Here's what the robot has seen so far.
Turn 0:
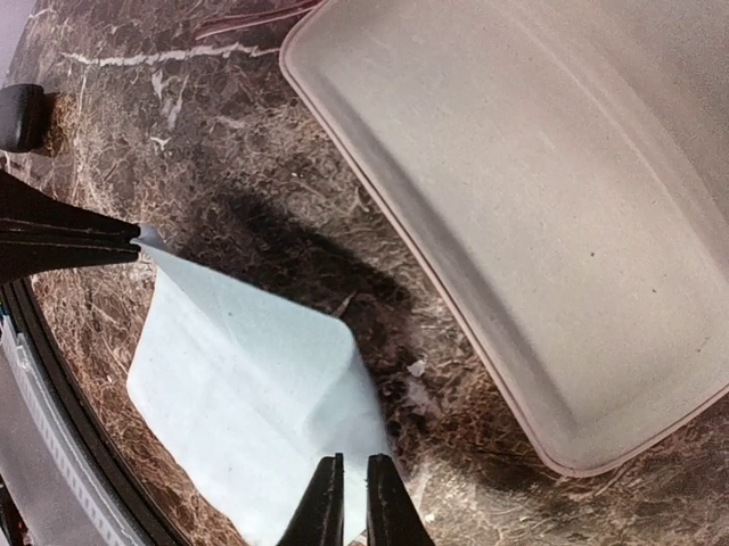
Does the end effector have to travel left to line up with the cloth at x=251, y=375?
Yes.
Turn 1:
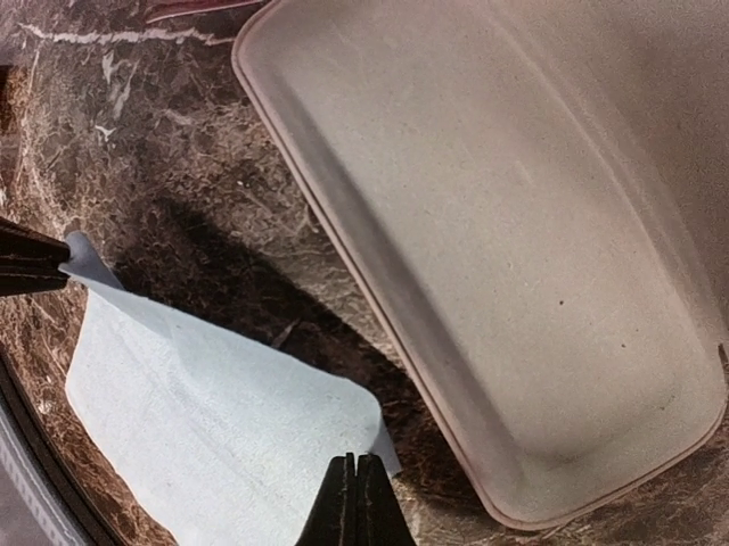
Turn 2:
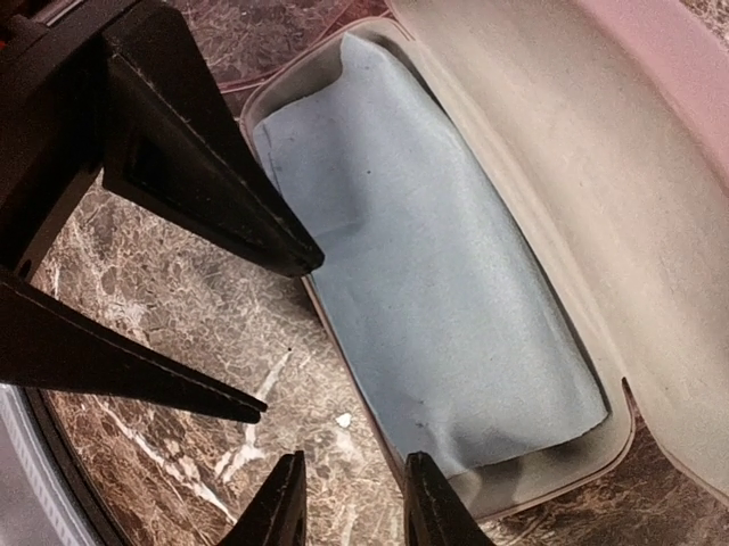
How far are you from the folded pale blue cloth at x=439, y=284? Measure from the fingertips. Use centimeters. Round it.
Around 6 centimetres.
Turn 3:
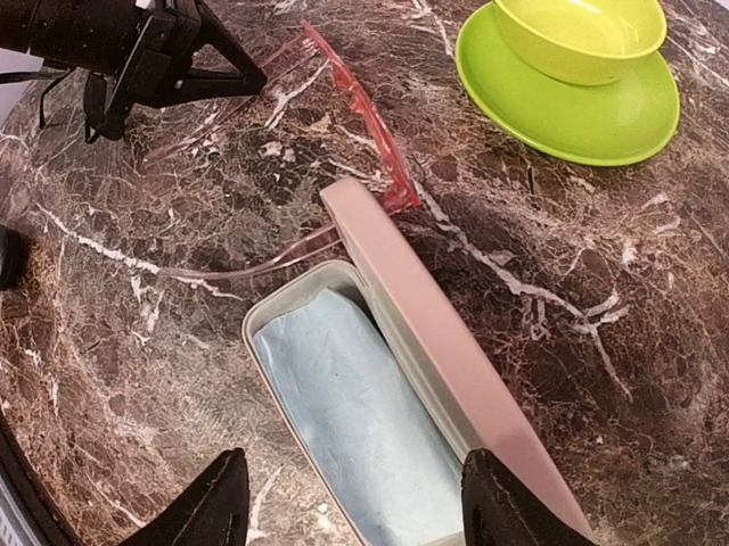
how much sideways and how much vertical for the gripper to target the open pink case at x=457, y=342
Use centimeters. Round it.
Right: 3 centimetres, up: 2 centimetres.
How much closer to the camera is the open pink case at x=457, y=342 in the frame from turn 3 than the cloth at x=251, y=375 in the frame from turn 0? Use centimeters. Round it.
3 centimetres.
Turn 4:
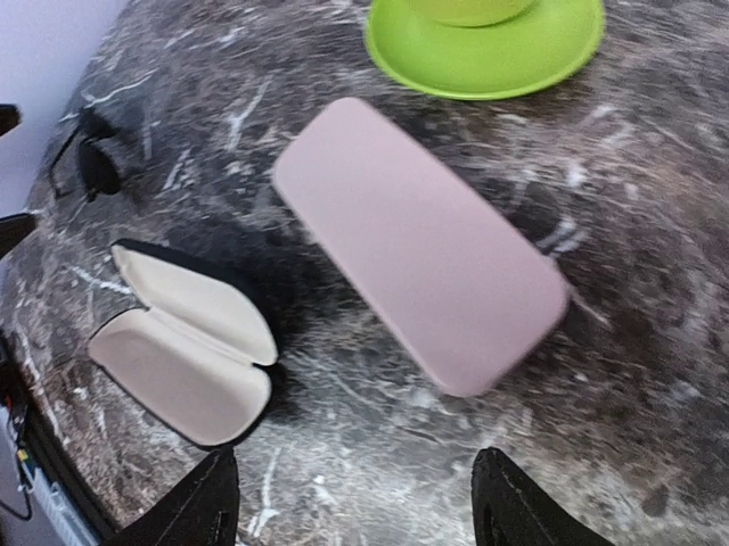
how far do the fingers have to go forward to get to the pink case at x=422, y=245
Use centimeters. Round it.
Around 9 centimetres.
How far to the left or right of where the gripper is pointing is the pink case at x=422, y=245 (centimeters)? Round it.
Right: 3 centimetres.
